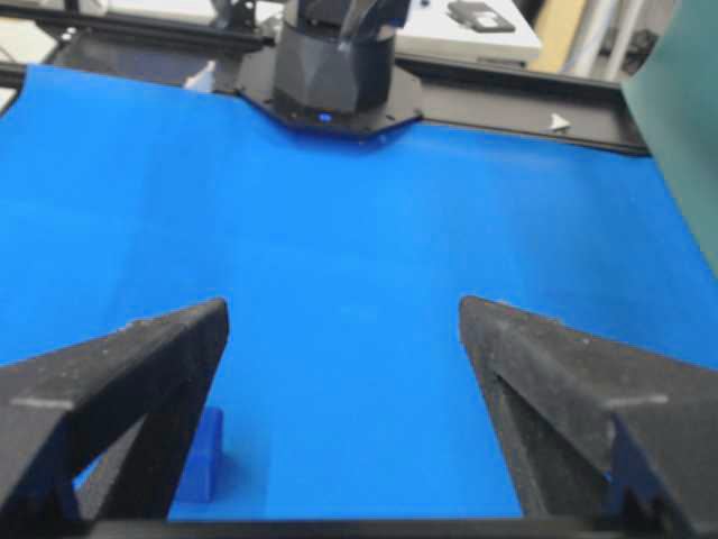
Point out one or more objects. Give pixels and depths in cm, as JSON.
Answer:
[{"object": "block", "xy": [204, 454], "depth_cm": 39.8}]

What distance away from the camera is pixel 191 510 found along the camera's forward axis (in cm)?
41.0

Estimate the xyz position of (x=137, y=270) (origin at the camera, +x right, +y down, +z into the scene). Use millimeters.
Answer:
(-164, -7, 549)

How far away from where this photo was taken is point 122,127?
691mm

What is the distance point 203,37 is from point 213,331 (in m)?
0.785

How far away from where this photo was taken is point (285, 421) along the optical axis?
0.469 meters

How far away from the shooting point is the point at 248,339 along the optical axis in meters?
0.517

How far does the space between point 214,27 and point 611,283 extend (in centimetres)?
55.5

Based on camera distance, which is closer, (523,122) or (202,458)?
(202,458)

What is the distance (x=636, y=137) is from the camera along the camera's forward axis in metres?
0.824

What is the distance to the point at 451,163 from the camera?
72.8 centimetres

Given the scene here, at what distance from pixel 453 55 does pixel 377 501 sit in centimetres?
80.7

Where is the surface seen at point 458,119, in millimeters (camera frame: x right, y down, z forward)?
(112, -172, 787)

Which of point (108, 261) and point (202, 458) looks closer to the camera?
point (202, 458)

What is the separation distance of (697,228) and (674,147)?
113 millimetres

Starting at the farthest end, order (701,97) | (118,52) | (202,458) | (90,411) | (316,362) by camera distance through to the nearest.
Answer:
(118,52), (701,97), (316,362), (202,458), (90,411)

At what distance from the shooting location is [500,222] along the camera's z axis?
2.199 feet

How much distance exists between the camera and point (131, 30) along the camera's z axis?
2.796 ft
